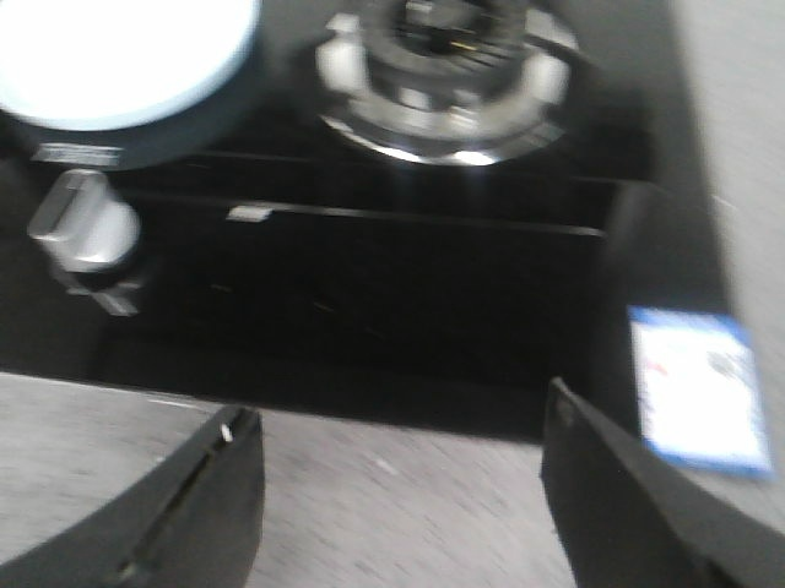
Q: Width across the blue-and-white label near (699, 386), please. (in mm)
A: roughly 53 mm
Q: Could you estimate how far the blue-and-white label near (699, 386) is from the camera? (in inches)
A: roughly 10.5 in
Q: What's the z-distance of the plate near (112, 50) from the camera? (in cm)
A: roughly 41.4 cm
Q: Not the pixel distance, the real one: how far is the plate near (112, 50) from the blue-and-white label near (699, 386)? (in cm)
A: roughly 40.9 cm
